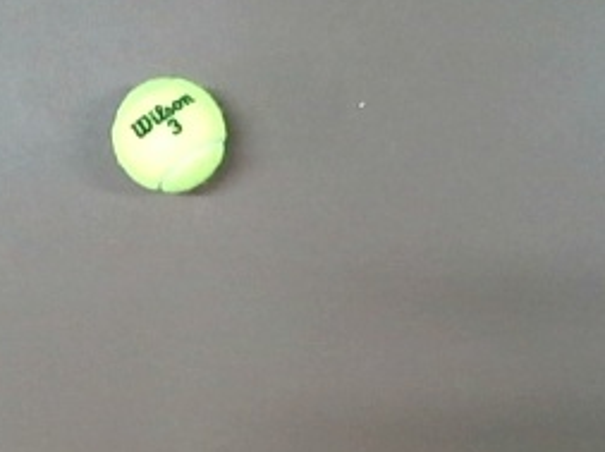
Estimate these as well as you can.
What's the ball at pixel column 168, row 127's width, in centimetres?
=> 6.8
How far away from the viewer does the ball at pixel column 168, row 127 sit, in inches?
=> 21.3
